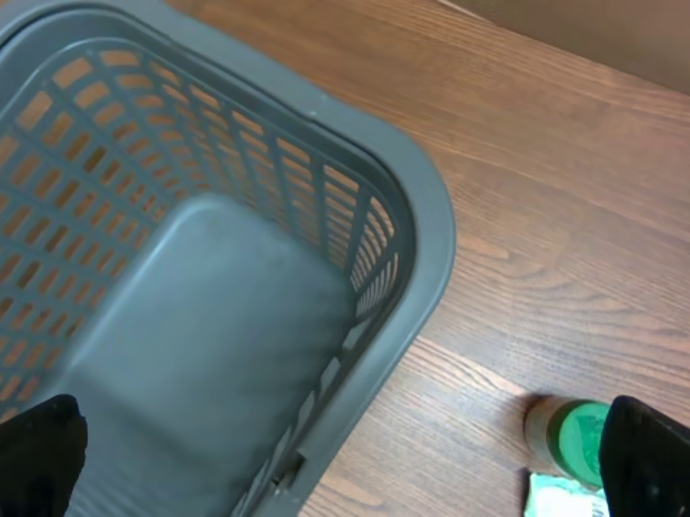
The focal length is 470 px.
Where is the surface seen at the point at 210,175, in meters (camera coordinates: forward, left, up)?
(0.458, 0.134, 0.082)

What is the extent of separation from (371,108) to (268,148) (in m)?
0.28

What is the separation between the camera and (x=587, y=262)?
502 mm

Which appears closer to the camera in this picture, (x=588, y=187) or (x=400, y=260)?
(x=400, y=260)

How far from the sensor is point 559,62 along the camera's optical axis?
558 millimetres

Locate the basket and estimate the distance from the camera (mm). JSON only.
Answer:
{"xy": [427, 244], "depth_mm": 225}

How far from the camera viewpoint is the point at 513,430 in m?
0.47

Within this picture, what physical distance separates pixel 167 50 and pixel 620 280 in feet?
1.55

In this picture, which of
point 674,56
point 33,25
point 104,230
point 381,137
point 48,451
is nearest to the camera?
point 48,451

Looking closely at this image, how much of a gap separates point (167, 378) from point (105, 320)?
0.09 metres

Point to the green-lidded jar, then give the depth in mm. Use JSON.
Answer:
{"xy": [574, 434], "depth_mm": 384}

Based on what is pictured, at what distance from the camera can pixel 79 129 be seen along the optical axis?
337mm

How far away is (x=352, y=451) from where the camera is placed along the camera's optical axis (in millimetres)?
467

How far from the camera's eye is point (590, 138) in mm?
535

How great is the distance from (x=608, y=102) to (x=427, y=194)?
43.3 cm

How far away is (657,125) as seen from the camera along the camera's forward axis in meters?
0.54

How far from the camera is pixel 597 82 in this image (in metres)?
0.55

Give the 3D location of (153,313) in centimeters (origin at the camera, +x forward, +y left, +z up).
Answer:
(48.1, 20.2, -5.8)

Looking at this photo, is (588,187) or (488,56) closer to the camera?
(588,187)
